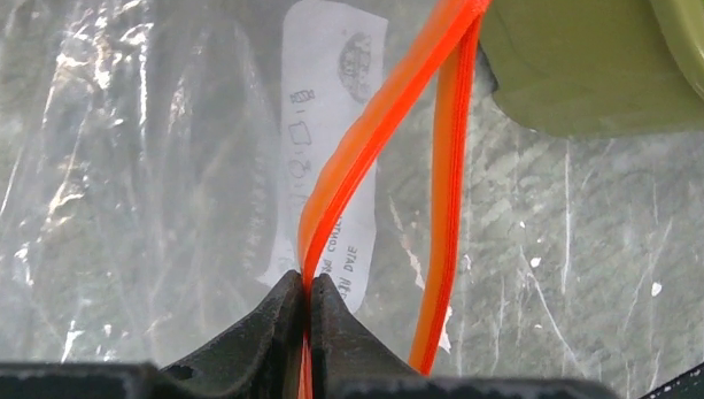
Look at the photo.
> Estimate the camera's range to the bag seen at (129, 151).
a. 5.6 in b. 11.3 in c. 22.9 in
b. 11.3 in
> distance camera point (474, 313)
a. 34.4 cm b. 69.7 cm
a. 34.4 cm
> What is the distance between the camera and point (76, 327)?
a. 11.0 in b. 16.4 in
a. 11.0 in
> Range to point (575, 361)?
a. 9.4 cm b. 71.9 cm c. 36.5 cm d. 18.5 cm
c. 36.5 cm
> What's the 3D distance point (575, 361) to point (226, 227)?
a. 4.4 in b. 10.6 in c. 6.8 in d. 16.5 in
b. 10.6 in
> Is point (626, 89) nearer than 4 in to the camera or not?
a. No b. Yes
a. No
